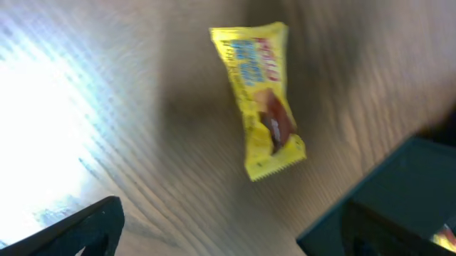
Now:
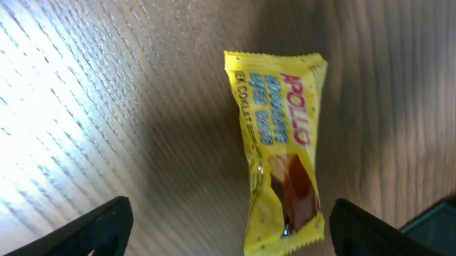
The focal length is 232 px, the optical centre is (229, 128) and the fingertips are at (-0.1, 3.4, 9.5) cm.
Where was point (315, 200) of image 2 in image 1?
[289, 120]
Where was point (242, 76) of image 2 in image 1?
[227, 42]
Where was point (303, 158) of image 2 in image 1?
[276, 89]
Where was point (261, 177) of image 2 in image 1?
[251, 118]
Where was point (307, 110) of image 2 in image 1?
[275, 58]
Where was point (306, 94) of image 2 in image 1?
[273, 49]
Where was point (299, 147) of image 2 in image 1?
[272, 83]
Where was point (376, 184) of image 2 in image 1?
[349, 124]
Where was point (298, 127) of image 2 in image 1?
[270, 70]
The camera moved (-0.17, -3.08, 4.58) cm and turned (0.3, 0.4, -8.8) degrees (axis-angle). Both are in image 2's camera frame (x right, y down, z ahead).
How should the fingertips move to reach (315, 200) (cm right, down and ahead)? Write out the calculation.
Same point in image 1: (289, 120)
Lens distortion: small
Corrected for the turn = (289, 120) rotated by (-0.3, -0.4, 8.8) degrees = (288, 130)
Parallax in y = 130 - 200 = -70 px
Pixels from centre = 130 - 128 = 2 px
Depth = (focal length * move down - pixels from centre * move ahead) / parallax = (232 * (-3.08) - 2 * 4.58) / (-70) = (-714.56 - 9.16) / (-70) = -723.72 / (-70) = 10.3 cm
Right of the camera = (x - centre x) * depth / focal length = (315 - 229) * 10.3 / 232 = 3.8 cm
Down from the camera = (y - centre y) * depth / focal length = (200 - 128) * 10.3 / 232 = 3.2 cm
From the fingertips = (right, down, depth) - fingertips = (3.8, 3.2, 10.3) - (-0.1, 3.4, 9.5) = (3.9, -0.2, 0.8) cm
Between the fingers? maybe
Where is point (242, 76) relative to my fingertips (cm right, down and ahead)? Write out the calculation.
Same point in image 1: (227, 42)
Lens distortion: small
Corrected for the turn = (227, 42) rotated by (-0.3, -0.4, 8.8) degrees = (238, 44)
Parallax in y = 44 - 76 = -32 px
Pixels from centre = 44 - 128 = -84 px
Depth = (focal length * move down - pixels from centre * move ahead) / parallax = (232 * (-3.08) - (-84) * 4.58) / (-32) = (-714.56 - (-384.72)) / (-32) = -329.84 / (-32) = 10.3 cm
Right of the camera = (x - centre x) * depth / focal length = (242 - 229) * 10.3 / 232 = 0.6 cm
Down from the camera = (y - centre y) * depth / focal length = (76 - 128) * 10.3 / 232 = -2.3 cm
From the fingertips = (right, down, depth) - fingertips = (0.6, -2.3, 10.3) - (-0.1, 3.4, 9.5) = (0.7, -5.7, 0.8) cm
Between the fingers? no
